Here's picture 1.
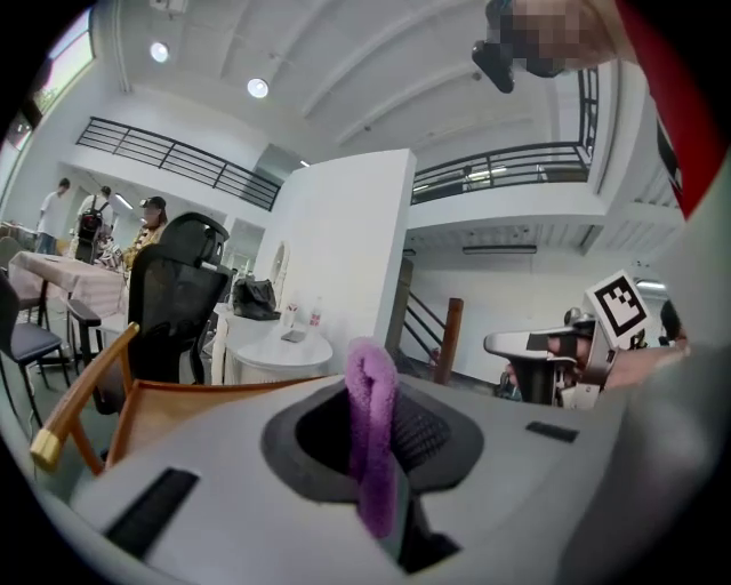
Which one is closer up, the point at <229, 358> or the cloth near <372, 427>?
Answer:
The cloth near <372, 427>.
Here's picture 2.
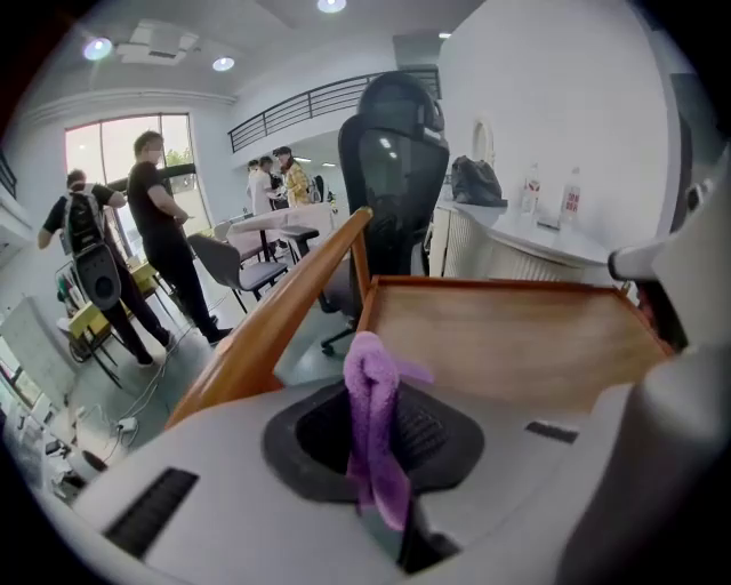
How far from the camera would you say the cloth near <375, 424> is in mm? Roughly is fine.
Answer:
Around 83 mm.
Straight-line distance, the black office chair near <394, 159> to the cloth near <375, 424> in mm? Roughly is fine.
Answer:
Around 512 mm.
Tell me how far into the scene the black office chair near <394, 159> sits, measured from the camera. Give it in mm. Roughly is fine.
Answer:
Around 375 mm.
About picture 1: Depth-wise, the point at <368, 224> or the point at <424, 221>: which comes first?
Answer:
The point at <368, 224>.
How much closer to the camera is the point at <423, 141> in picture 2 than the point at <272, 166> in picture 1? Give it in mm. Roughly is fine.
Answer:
3213 mm.
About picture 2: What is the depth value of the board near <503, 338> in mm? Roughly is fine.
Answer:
Around 195 mm.
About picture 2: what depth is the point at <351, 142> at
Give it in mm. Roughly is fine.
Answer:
Around 287 mm.
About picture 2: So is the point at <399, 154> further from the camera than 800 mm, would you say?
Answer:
No.
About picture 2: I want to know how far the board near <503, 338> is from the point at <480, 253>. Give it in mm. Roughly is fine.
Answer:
Around 882 mm.
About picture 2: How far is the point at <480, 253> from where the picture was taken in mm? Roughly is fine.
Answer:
Around 880 mm.
